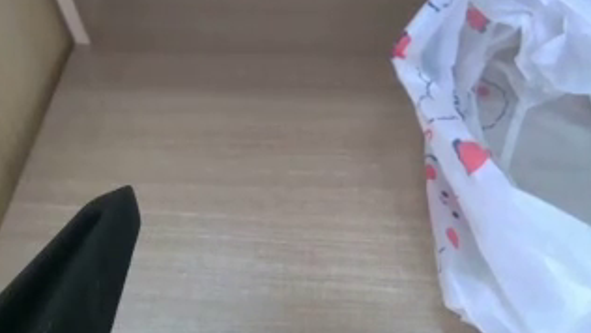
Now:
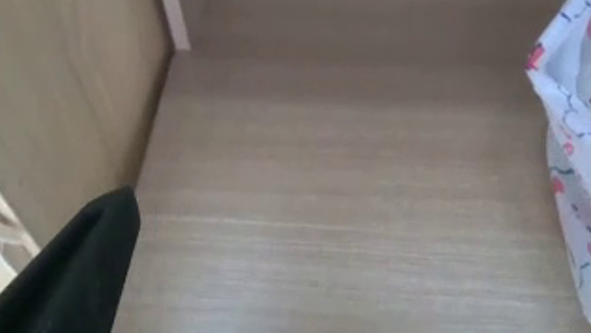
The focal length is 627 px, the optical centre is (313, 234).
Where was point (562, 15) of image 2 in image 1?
[429, 5]
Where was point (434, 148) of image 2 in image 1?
[318, 138]
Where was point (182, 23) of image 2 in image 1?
[77, 17]
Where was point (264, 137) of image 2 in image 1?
[152, 128]
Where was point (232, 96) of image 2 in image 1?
[125, 88]
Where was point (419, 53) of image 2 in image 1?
[316, 45]
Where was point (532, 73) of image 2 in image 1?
[397, 62]
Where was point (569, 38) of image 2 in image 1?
[443, 27]
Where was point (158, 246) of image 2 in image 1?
[34, 234]
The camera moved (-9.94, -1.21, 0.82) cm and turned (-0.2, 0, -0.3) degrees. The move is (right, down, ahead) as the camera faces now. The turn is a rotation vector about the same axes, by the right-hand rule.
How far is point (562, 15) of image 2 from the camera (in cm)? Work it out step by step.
Match in image 1: (429, 5)
Lens distortion: small
With the camera's turn undone = (429, 5) rotated by (0.2, 0, 0.3) degrees = (430, 3)
Shift in x = 430 - 562 = -132 px
Pixels from centre = 430 - 313 = 117 px
Depth = (focal length * move right - pixels from centre * move ahead) / shift = (627 * (-9.94) - 117 * 0.82) / (-132) = (-6232.38 - 95.94) / (-132) = -6328.32 / (-132) = 47.9 cm
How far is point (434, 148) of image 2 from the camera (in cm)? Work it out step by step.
Match in image 1: (318, 138)
Lens distortion: small
With the camera's turn undone = (318, 138) rotated by (0.2, 0, 0.3) degrees = (319, 136)
Shift in x = 319 - 434 = -115 px
Pixels from centre = 319 - 313 = 6 px
Depth = (focal length * move right - pixels from centre * move ahead) / shift = (627 * (-9.94) - 6 * 0.82) / (-115) = (-6232.38 - 4.92) / (-115) = -6237.3 / (-115) = 54.2 cm
